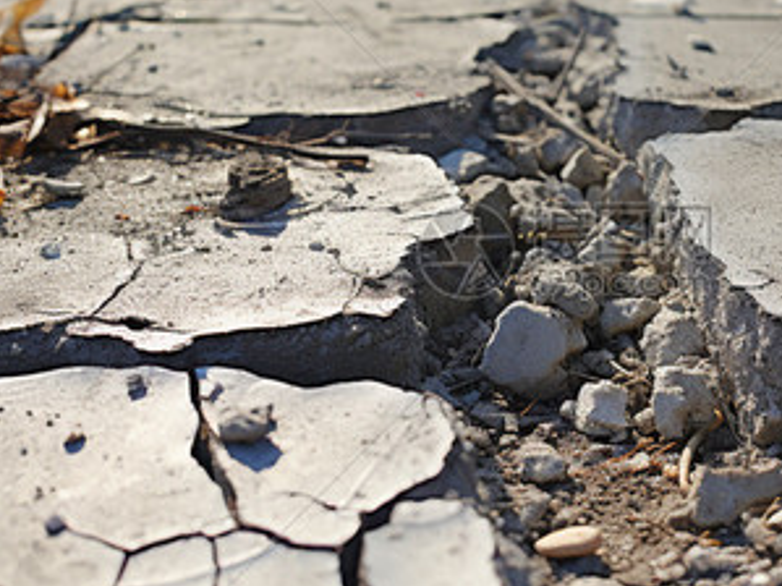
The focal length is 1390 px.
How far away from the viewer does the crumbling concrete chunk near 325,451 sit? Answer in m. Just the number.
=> 0.637
